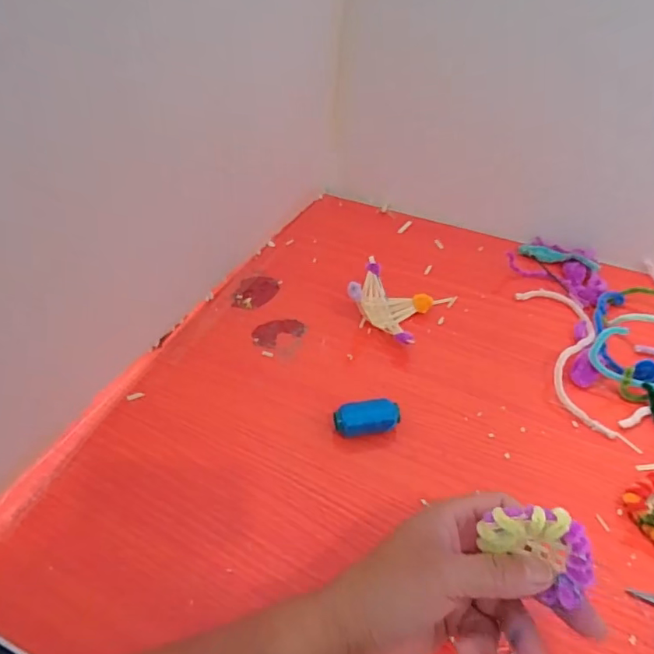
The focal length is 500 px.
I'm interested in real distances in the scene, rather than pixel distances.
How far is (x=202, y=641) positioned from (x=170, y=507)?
0.413 feet

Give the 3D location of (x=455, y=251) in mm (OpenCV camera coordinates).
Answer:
(163, -96, 632)

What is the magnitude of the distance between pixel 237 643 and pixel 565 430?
32.1 centimetres

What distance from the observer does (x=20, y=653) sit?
1.019ft

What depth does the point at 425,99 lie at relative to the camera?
637mm

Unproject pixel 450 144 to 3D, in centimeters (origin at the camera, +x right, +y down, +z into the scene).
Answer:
(16.2, -23.9, 65.3)

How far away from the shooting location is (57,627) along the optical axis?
31.5 centimetres

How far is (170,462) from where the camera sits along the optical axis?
0.41 metres

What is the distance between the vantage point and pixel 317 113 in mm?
629

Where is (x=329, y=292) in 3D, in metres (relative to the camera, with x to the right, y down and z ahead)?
(0.003, -0.039, 0.562)

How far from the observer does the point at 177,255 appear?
539mm

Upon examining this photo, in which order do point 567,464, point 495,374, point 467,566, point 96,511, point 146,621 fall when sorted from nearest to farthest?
point 467,566 < point 146,621 < point 96,511 < point 567,464 < point 495,374

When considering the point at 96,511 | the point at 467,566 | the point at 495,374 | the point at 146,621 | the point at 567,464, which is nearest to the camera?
the point at 467,566

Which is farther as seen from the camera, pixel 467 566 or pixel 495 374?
pixel 495 374

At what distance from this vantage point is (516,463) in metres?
0.41

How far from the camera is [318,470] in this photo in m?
0.40

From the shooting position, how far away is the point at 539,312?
54.6cm

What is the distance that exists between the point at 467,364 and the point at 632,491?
16.9 centimetres

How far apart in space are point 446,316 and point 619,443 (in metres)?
0.20

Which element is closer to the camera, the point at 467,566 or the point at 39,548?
the point at 467,566

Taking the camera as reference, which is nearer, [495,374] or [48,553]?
[48,553]

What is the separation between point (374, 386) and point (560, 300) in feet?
0.82

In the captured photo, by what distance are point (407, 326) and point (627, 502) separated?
0.801 feet
